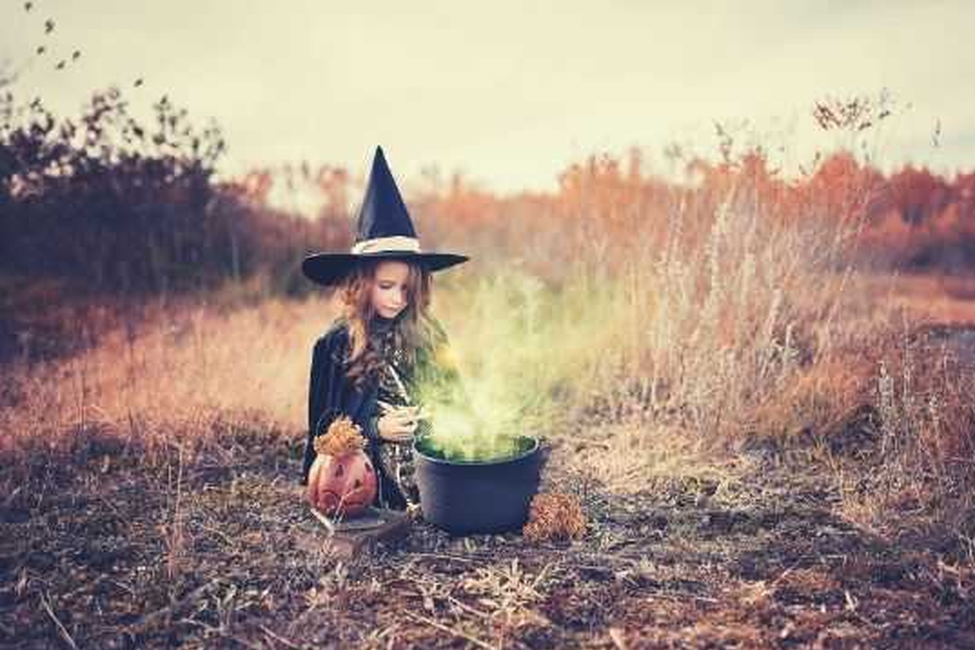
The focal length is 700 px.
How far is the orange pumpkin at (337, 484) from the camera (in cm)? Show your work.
Edge pixels: (306, 484), (377, 484)
True size ~ 27.2 cm
Size in the image = 377 - 306 = 71 px
Depth = focal length * true size / size in the image = 700 * 27.2 / 71 = 268.2 cm
